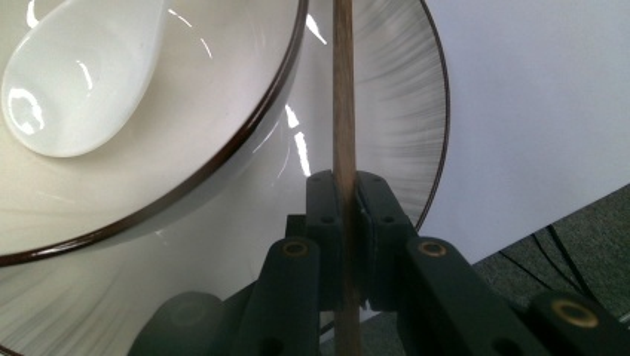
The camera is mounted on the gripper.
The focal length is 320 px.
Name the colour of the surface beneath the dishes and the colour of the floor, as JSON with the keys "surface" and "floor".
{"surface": "white", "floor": "grey"}
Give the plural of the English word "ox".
Oxen
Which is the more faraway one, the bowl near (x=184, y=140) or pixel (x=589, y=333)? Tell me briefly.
It's the bowl near (x=184, y=140).
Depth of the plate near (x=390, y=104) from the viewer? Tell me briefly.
It's 14 centimetres away.
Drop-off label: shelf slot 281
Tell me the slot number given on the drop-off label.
The drop-off label gives slot number 281.
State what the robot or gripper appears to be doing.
The gripper is holding a thin brown stick over some dishes, perhaps as part of setting or clearing a table.
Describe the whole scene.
A black gripper holds a thin brown wooden-looking stick over pale, dark-rimmed dishes. A white spoon rests in the upper dish, which overlaps a larger one below it. The dishes are on a white surface, with grey carpet and black cables visible in the lower right.
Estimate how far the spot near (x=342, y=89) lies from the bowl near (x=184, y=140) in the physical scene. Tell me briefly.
Estimated: 6 centimetres.
